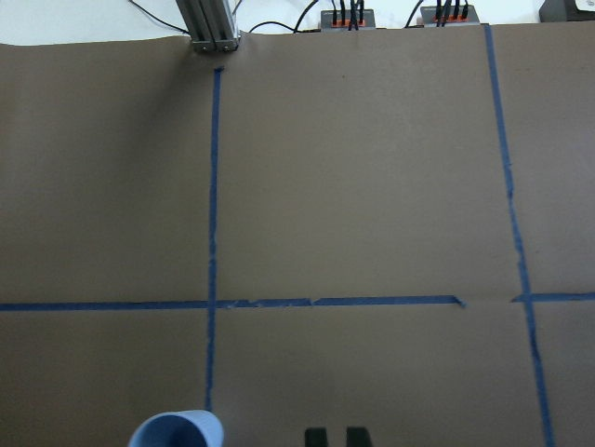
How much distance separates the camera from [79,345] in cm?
54.3

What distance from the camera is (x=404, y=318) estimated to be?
0.533 metres

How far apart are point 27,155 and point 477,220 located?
2.071ft

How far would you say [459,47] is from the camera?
0.628 m

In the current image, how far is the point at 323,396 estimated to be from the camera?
1.686 ft

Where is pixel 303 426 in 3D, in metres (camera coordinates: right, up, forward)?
(0.006, -0.240, 0.506)

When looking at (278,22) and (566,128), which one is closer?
(566,128)

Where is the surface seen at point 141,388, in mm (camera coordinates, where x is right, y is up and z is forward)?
(-192, -204, 525)

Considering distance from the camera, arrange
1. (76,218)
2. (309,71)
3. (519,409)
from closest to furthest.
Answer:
(519,409) < (76,218) < (309,71)

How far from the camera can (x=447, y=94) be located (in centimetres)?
61.0

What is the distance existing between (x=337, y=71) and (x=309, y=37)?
7.2 cm

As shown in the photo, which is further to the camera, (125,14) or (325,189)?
(125,14)

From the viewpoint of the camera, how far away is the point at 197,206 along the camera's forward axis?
0.584 m

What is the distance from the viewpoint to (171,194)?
59.0cm

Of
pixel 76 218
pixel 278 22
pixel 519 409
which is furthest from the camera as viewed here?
pixel 278 22

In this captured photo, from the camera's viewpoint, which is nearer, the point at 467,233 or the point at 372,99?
the point at 467,233

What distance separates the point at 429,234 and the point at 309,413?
10.51 inches

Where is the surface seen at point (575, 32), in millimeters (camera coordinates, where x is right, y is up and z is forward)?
(405, 278, 627)

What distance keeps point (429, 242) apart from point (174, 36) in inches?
19.01

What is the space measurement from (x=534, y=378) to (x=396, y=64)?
1.482 ft

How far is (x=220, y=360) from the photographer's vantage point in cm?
53.0

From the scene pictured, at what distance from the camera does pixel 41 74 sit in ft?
2.133

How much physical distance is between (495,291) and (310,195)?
0.265 meters
